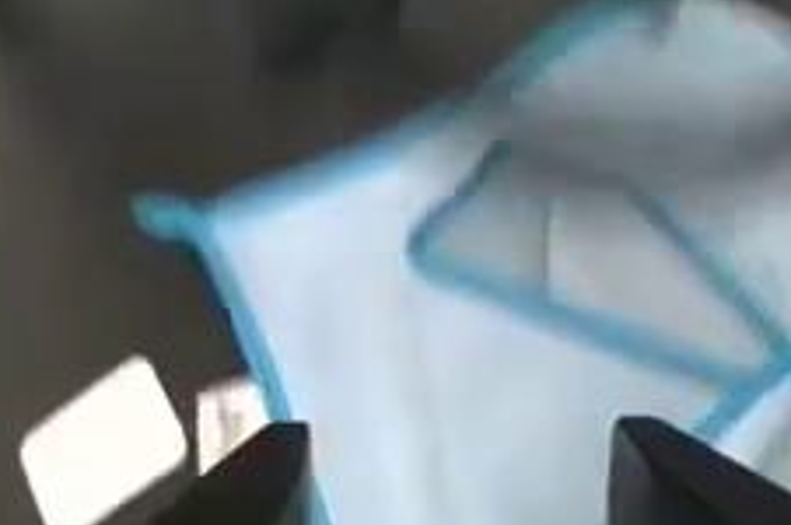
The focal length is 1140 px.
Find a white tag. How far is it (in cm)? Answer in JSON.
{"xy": [106, 446], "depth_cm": 33.3}
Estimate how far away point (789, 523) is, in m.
0.080
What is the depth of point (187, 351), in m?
0.335
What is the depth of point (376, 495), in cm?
29.8
